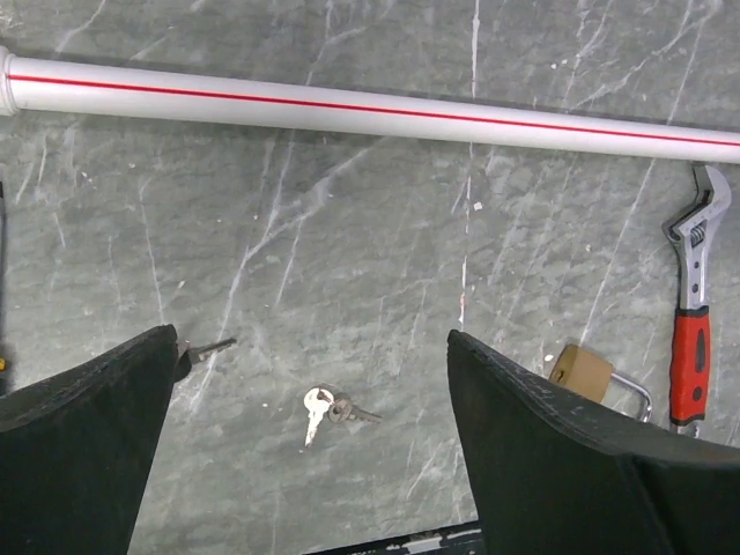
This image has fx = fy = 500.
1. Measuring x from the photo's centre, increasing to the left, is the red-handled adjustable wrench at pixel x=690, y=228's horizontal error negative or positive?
negative
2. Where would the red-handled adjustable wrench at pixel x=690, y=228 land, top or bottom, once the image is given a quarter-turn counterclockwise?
top
